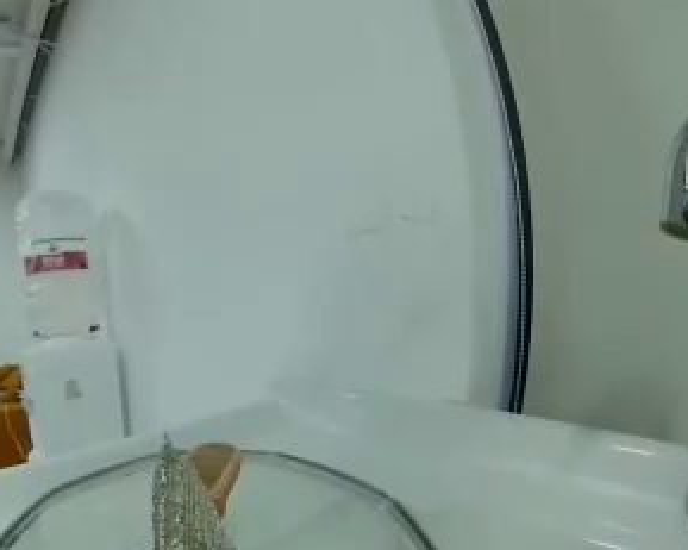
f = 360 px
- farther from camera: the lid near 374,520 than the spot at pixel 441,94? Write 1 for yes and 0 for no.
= 0
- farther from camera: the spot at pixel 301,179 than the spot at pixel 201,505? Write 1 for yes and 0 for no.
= 1
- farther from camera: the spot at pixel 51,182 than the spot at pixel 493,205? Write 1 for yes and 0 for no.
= 1
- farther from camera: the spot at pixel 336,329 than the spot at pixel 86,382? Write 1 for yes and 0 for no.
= 0
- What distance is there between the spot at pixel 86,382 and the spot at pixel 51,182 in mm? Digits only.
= 1633
